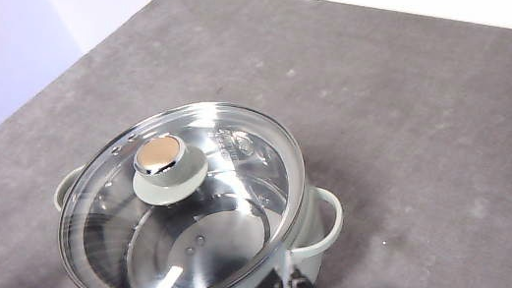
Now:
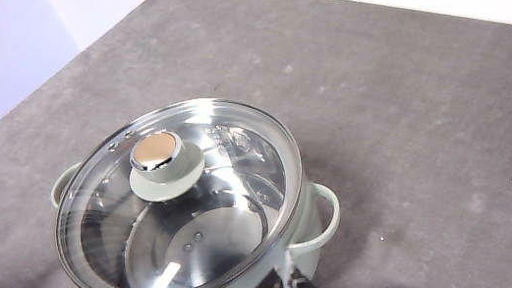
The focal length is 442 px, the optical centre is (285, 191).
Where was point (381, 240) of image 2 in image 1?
[383, 245]
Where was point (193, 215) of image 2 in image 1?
[195, 219]
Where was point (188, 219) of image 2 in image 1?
[190, 223]
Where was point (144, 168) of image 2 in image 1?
[148, 172]
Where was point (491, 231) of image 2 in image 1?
[493, 236]
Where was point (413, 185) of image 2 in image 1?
[415, 189]
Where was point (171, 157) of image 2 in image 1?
[174, 161]
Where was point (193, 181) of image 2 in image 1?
[195, 185]
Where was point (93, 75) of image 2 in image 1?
[96, 78]
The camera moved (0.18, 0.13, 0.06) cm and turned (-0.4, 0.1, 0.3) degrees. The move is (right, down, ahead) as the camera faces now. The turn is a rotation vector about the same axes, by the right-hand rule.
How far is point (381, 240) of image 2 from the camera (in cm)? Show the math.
Same point in image 1: (383, 245)
Lens distortion: small
Without the rotation = (383, 245) rotated by (0.4, -0.1, -0.3) degrees = (382, 241)
Disparity in x = 382 - 381 = 1 px, too small to triangulate
Depth by eye ≈ 46.5 cm
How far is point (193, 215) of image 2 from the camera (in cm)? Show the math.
Same point in image 1: (195, 219)
Lens distortion: small
Without the rotation = (195, 219) rotated by (0.4, -0.1, -0.3) degrees = (194, 216)
Disparity in x = 194 - 193 = 1 px, too small to triangulate
Depth by eye ≈ 48.5 cm
